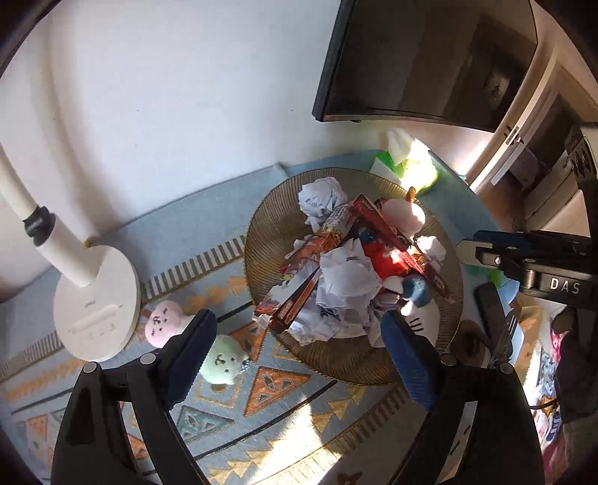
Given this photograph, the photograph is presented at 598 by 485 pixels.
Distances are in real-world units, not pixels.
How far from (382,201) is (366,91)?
0.465 ft

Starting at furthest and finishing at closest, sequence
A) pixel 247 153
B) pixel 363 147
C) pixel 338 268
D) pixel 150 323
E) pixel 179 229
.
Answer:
1. pixel 363 147
2. pixel 247 153
3. pixel 179 229
4. pixel 150 323
5. pixel 338 268

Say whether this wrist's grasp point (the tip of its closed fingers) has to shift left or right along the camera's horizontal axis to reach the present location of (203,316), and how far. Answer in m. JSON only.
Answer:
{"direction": "left", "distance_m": 0.042}

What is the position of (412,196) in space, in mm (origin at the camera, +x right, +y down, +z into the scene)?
(139, -63, 246)

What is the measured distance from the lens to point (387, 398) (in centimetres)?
21.7

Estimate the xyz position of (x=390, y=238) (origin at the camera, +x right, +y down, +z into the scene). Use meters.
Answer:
(0.098, -0.012, 0.227)

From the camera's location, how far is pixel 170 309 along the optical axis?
206 mm

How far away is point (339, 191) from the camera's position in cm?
26.0

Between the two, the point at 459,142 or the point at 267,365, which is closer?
the point at 267,365

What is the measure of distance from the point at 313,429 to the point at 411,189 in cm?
29.5

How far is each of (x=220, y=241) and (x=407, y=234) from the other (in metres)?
0.232

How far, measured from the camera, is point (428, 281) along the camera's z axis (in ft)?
0.701

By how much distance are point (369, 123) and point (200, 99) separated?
0.325 meters

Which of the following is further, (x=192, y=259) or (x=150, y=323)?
(x=192, y=259)

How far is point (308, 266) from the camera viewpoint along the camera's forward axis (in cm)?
19.2

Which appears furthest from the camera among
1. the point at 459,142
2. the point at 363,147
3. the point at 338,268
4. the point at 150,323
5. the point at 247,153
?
the point at 459,142

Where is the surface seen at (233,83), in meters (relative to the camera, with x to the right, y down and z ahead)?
(-0.073, -0.191, 0.205)

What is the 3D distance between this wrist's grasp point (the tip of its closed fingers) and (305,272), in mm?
60

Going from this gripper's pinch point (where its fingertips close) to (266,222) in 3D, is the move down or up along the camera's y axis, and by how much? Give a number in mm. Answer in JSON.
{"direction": "up", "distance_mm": 63}

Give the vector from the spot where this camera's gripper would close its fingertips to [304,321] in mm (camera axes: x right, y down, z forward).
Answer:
(7, 24, 50)

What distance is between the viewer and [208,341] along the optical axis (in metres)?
0.094

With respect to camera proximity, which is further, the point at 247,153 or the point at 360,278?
the point at 247,153

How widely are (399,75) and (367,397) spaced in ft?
1.216

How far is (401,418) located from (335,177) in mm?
329

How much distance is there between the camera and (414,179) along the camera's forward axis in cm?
35.2

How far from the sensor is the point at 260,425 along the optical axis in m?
0.185

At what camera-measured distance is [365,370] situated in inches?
7.74
